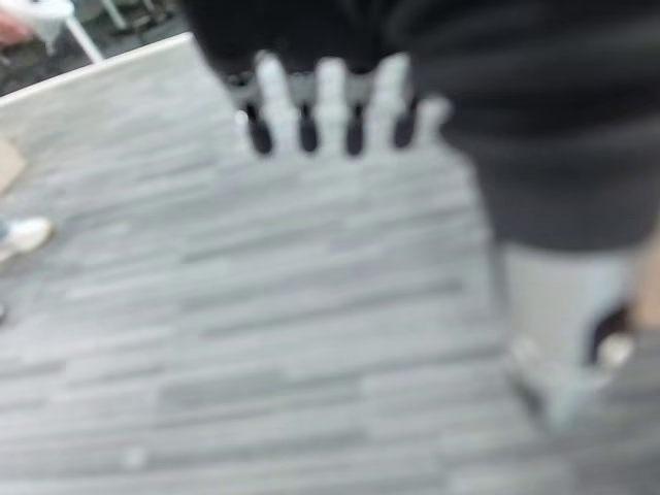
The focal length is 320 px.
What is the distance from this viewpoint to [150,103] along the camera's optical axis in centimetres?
127.8

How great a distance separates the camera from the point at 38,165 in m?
1.152

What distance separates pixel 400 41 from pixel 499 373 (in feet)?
1.422

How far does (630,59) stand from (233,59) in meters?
0.113

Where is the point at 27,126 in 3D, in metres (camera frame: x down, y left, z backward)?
(-0.636, 1.402, -1.449)

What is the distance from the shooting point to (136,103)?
4.292ft

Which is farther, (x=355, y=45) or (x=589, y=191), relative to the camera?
(x=589, y=191)

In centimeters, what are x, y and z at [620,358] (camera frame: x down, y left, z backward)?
(5.3, -16.2, -18.5)

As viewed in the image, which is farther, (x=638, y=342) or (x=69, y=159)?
(x=69, y=159)

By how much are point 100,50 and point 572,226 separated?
8.567 ft

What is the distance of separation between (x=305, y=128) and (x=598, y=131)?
106 millimetres

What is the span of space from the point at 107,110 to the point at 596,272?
1.712 meters

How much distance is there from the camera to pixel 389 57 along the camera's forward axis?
0.321ft

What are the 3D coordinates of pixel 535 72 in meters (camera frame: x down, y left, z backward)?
(-0.059, -0.061, -0.099)

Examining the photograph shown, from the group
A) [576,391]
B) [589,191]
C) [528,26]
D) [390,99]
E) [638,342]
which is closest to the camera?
[528,26]

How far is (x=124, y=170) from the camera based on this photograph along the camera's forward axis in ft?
3.282

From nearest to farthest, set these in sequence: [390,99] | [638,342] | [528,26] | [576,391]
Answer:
[528,26]
[576,391]
[638,342]
[390,99]

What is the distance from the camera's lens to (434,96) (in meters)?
0.088

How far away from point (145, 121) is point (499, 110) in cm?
139.0

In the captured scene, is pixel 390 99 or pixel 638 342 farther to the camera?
pixel 390 99

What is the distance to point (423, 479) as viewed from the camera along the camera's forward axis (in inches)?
14.59

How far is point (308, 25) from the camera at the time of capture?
0.087 meters

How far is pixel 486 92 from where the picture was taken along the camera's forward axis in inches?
3.85
